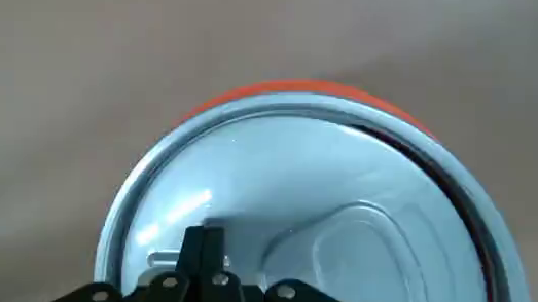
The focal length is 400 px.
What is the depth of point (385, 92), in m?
0.344
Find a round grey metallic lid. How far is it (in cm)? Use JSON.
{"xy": [318, 202], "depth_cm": 15.0}
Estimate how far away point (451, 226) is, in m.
0.140
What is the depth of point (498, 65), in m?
0.328
